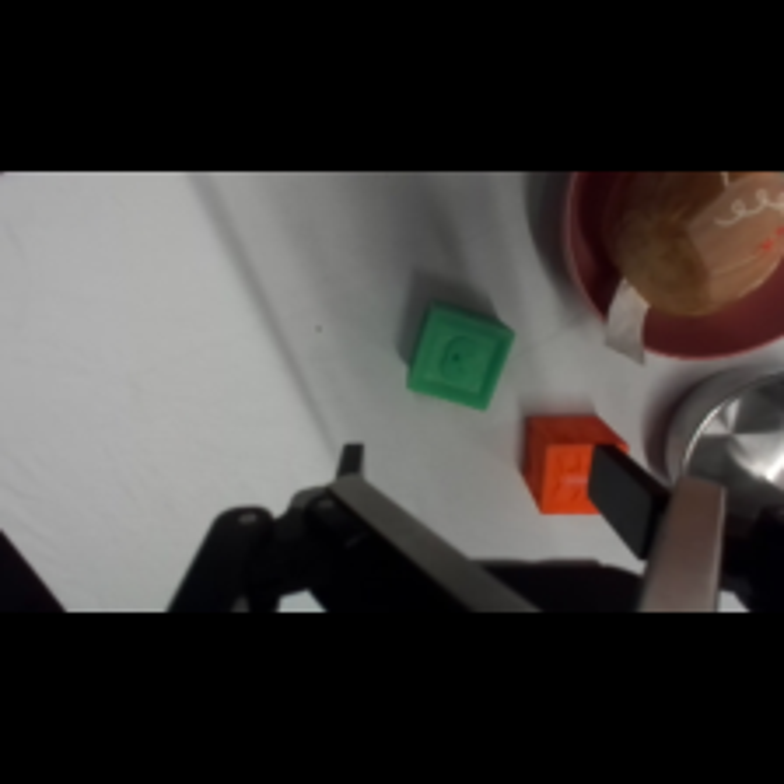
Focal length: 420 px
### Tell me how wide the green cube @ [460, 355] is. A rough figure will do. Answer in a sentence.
My estimate is 6 cm.

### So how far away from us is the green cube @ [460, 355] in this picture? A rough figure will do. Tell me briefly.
Depth: 28 cm.

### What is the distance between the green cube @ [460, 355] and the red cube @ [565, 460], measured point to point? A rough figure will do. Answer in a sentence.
That's roughly 10 cm.

